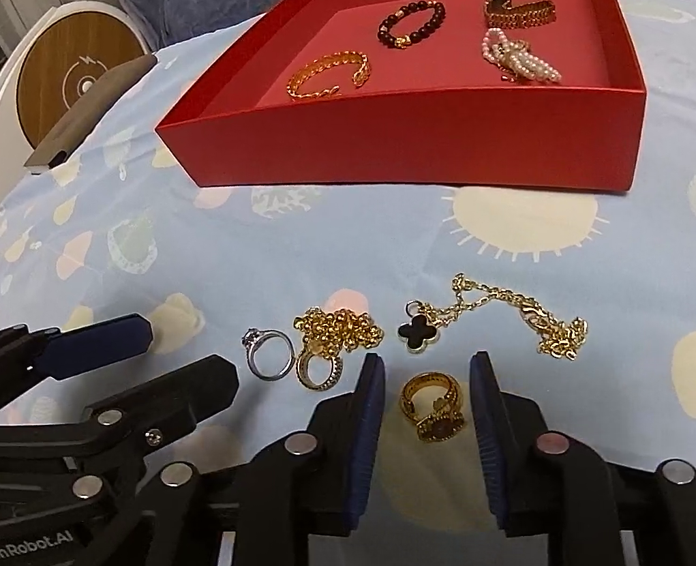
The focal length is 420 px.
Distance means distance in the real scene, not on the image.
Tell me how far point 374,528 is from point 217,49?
45.4 centimetres

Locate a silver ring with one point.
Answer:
(269, 353)

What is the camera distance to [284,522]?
61 mm

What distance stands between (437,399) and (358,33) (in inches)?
11.53

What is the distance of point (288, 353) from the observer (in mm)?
162

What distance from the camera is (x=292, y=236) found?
0.195 m

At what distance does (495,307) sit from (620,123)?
80mm

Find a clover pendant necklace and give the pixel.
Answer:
(418, 333)

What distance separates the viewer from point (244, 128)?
187 millimetres

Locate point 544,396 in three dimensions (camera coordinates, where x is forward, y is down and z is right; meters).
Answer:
(0.118, 0.037, 0.060)

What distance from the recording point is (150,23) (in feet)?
3.274

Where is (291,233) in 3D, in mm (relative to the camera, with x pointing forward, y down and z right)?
(196, -23, -27)

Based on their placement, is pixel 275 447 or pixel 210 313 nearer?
pixel 275 447

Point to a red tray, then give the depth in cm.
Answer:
(412,139), 16.0 cm

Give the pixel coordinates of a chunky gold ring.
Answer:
[433,405]

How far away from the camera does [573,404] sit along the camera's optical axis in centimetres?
11.3

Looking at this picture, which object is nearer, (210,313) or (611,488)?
(611,488)

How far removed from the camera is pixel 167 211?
0.248m

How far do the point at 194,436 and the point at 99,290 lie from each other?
135mm

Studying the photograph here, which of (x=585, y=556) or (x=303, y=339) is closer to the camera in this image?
(x=585, y=556)

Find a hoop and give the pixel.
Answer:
(336, 370)

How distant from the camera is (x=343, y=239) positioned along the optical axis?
0.183 meters

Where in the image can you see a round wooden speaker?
(78, 74)
